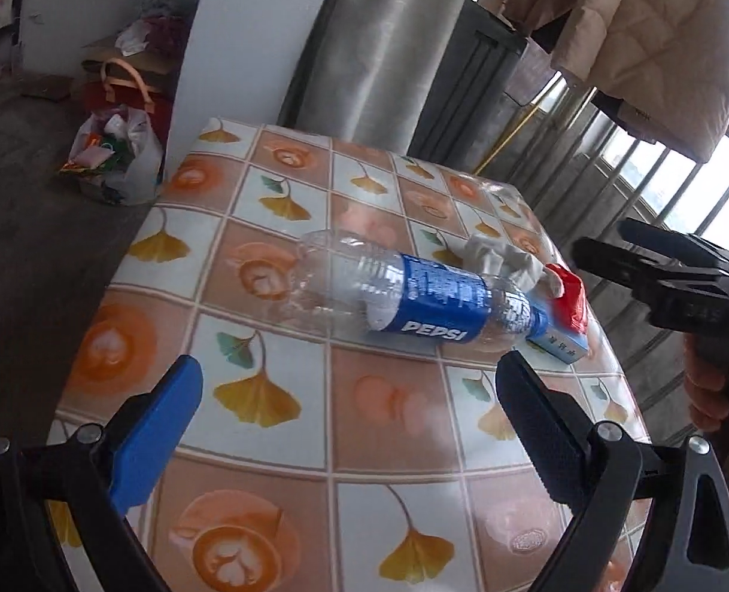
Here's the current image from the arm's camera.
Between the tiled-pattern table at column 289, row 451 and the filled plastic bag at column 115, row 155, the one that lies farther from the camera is the filled plastic bag.
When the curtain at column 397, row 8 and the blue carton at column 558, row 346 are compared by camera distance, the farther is the curtain.
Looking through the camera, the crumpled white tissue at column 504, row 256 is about 37.4 centimeters away.
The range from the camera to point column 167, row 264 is 23.8 centimeters.
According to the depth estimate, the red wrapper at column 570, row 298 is 35.9 centimeters from the camera.
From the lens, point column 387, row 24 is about 63.5 centimeters away.
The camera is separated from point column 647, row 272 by 13.8 centimeters.
